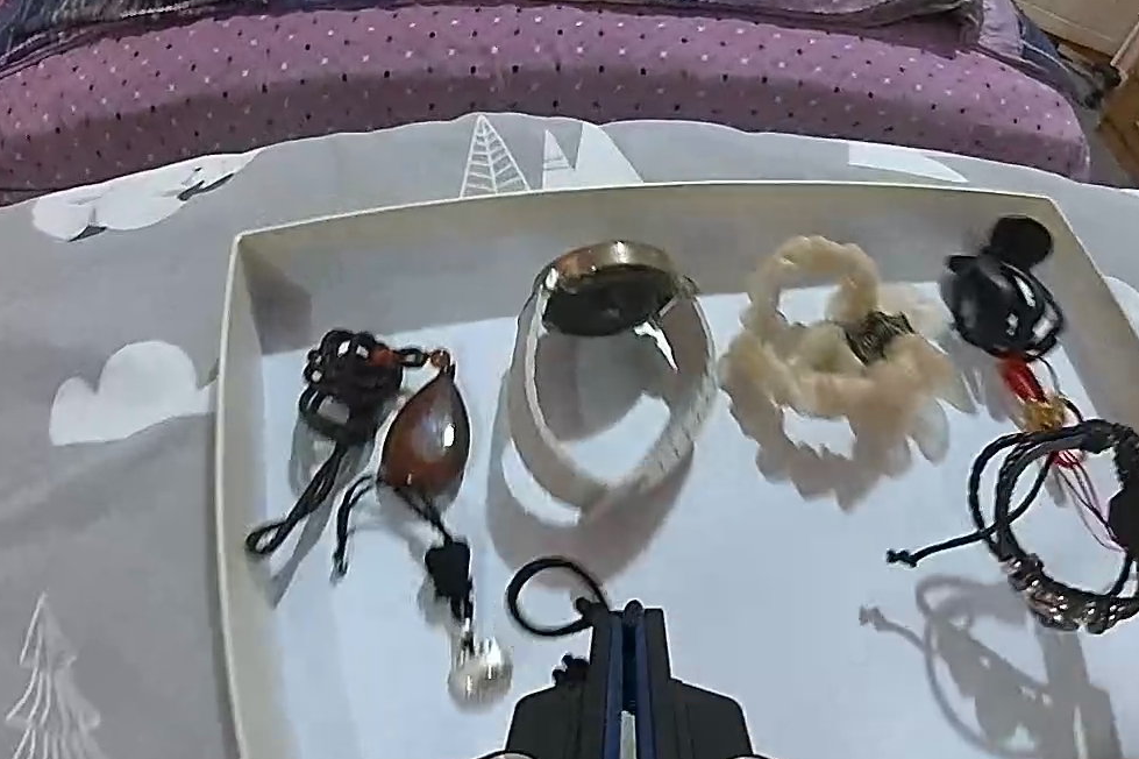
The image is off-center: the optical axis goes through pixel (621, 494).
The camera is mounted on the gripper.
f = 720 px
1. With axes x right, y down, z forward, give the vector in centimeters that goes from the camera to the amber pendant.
-5.4, -0.6, 19.3
